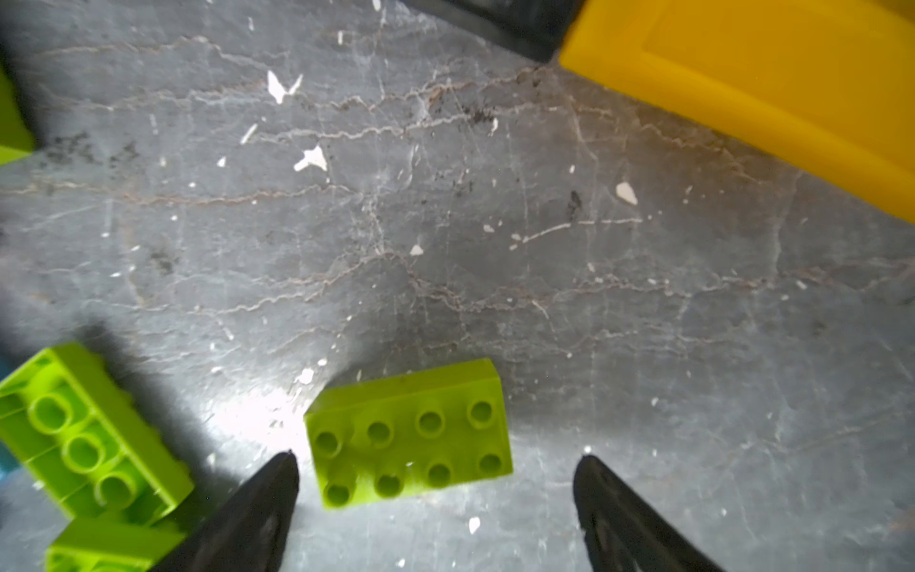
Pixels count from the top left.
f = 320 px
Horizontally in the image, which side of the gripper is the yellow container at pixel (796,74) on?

right

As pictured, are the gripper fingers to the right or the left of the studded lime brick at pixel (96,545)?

right

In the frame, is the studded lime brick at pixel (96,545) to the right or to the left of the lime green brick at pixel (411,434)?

left

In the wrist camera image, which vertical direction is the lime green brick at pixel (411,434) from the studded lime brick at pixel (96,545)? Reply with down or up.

up

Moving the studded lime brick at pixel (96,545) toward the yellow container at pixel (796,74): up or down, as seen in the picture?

up

